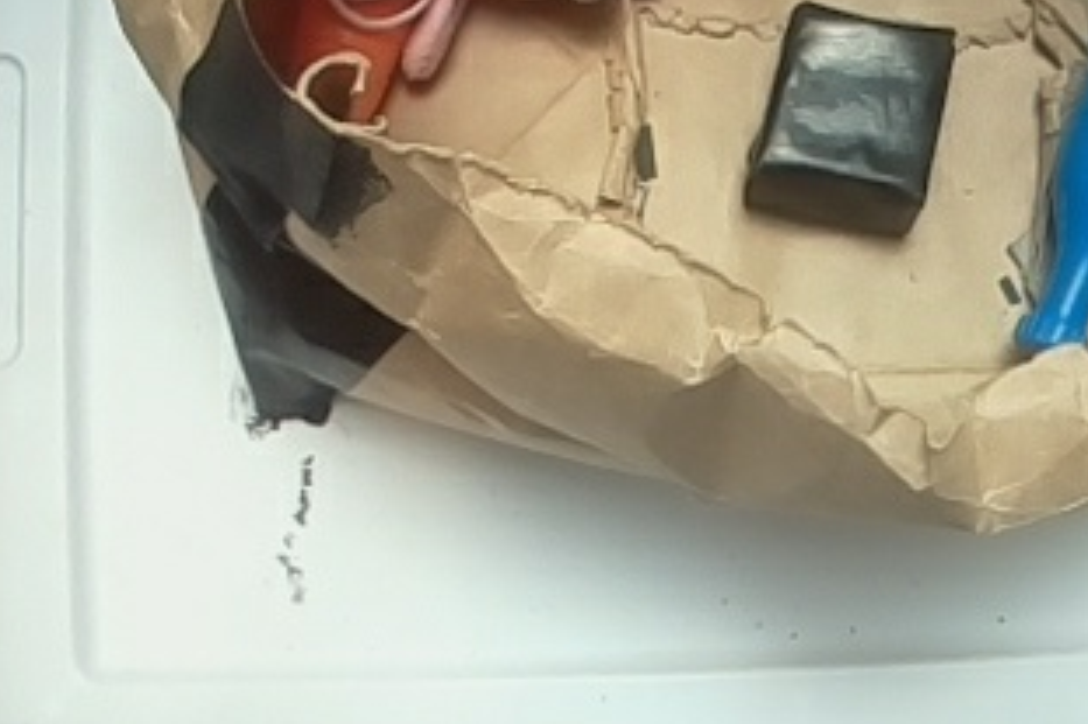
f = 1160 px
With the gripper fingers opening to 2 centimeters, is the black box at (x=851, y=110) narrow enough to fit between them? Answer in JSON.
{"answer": false}
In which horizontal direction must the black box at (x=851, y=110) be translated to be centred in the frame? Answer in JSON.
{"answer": "left"}
